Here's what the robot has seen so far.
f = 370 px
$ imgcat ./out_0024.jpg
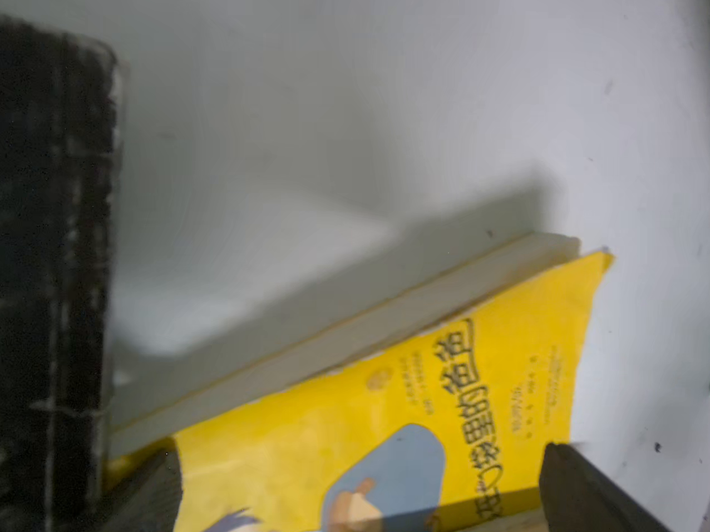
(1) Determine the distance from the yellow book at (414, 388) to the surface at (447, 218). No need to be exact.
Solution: 0.06 metres
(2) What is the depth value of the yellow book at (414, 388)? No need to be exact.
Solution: 0.13 metres
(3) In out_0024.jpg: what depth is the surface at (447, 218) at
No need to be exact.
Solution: 0.15 metres
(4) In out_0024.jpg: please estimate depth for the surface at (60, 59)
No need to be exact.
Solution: 0.06 metres
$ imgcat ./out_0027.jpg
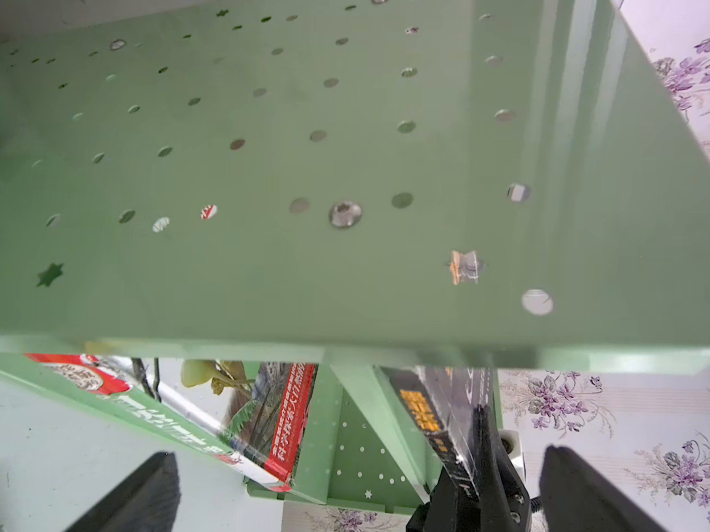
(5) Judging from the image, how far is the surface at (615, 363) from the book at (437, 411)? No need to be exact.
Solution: 0.07 metres
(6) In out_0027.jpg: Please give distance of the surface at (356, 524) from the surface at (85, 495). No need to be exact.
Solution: 0.54 metres
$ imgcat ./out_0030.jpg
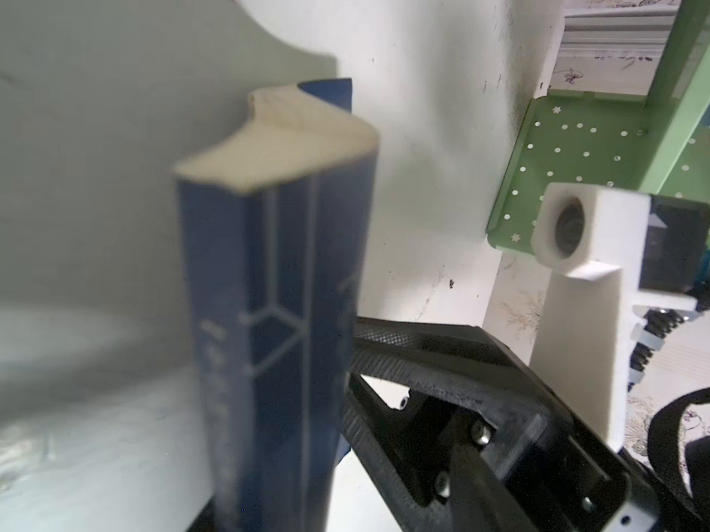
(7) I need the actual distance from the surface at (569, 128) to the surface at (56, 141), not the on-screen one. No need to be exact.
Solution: 0.49 metres
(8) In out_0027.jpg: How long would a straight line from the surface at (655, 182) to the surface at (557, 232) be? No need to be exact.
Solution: 0.03 metres
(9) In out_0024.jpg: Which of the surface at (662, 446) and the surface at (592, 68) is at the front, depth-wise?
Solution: the surface at (592, 68)
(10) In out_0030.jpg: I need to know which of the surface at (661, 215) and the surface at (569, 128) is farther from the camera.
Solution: the surface at (569, 128)
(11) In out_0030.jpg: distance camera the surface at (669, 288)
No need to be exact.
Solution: 0.14 metres
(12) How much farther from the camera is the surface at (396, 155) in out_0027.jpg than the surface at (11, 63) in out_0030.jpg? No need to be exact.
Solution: 0.05 metres
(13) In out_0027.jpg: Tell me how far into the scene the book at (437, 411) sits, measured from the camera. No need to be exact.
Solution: 0.14 metres
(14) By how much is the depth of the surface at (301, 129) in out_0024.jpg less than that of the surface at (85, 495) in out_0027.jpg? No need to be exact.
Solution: 0.21 metres
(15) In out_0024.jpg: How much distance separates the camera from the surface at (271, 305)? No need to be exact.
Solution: 0.12 metres
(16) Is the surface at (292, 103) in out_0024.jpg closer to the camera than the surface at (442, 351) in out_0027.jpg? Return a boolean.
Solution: false
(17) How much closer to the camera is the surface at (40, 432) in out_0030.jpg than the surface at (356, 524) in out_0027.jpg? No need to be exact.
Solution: 0.63 metres
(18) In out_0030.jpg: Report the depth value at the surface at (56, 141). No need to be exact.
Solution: 0.07 metres
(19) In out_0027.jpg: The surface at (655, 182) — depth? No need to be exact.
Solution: 0.09 metres
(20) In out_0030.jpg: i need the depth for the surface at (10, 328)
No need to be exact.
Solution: 0.08 metres
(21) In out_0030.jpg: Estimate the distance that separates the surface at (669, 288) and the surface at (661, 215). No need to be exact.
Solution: 0.03 metres
